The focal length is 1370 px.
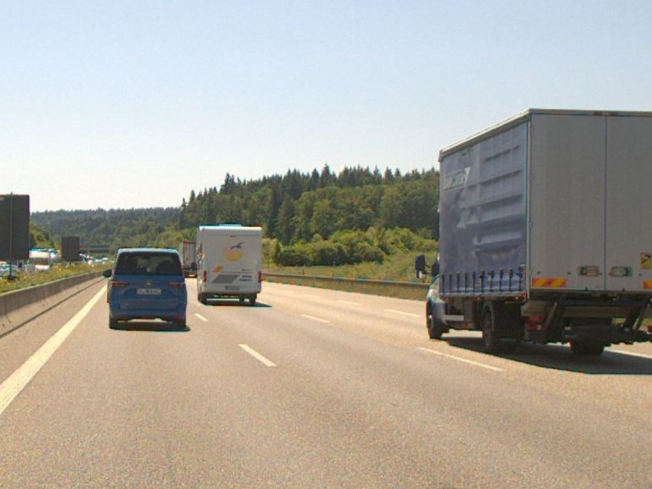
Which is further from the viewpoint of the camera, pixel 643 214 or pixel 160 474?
pixel 643 214

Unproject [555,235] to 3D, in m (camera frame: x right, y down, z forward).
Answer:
(3.55, -0.13, 22.05)

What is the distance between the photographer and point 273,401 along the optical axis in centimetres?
1566

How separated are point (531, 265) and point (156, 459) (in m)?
13.2

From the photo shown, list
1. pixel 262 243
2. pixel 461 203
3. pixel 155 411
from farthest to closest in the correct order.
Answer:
pixel 262 243
pixel 461 203
pixel 155 411

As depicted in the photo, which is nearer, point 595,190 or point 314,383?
point 314,383

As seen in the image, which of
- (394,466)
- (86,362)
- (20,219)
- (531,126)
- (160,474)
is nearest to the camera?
(160,474)

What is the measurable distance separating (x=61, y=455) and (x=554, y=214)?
1276 cm

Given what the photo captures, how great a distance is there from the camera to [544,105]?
22.4 metres

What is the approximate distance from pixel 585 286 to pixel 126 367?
287 inches

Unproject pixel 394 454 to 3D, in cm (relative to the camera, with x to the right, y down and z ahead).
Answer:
(56, 165, 1149)

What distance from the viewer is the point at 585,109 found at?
2217cm

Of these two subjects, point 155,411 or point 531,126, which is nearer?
point 155,411

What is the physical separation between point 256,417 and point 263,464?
3258mm

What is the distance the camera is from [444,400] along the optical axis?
53.7 ft

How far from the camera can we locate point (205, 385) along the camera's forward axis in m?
17.4

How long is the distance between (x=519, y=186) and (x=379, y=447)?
41.2 feet

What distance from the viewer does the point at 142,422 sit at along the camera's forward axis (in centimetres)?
1324

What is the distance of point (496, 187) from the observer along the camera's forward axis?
25.2m

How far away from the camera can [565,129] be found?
870 inches

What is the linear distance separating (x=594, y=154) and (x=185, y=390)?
857 centimetres

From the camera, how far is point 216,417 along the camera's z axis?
45.8 ft

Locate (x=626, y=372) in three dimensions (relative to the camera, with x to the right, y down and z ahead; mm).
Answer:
(4543, 1867, 21565)
